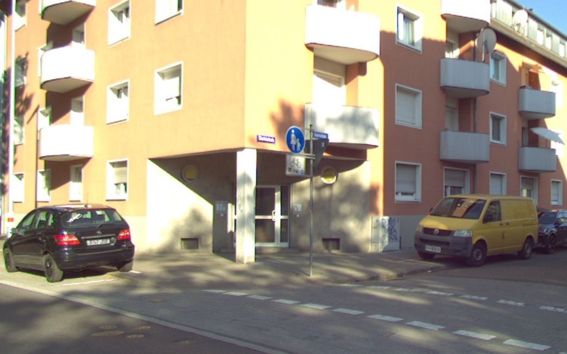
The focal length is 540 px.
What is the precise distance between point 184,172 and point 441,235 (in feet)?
27.8

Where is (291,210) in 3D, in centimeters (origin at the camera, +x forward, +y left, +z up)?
(1761, -29, -105)

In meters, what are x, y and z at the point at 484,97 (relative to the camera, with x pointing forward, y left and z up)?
(22.62, -8.62, 3.34)

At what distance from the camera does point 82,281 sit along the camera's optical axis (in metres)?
12.4

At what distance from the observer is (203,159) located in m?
17.8

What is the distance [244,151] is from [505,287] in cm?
724

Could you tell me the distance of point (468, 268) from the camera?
14392 millimetres

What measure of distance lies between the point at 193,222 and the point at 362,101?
6.55 meters

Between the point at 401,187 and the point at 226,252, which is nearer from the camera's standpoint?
the point at 226,252

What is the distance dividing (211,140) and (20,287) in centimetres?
575

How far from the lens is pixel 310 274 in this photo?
39.9 ft

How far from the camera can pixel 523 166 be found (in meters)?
24.8

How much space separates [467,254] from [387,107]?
6171 millimetres

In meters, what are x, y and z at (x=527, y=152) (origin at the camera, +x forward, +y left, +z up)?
(24.85, -11.63, 1.15)

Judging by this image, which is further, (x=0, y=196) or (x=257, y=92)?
(x=0, y=196)

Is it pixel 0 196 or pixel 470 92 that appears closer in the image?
pixel 470 92

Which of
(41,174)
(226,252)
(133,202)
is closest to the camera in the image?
(226,252)

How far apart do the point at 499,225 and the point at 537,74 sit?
1540 centimetres

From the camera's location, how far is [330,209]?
57.2ft

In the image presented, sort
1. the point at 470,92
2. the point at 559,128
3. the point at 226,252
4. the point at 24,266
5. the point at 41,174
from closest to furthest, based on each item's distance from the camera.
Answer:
the point at 24,266 → the point at 226,252 → the point at 470,92 → the point at 41,174 → the point at 559,128

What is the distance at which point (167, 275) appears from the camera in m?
12.8

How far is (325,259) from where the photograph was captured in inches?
615

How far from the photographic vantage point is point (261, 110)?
14.5 meters
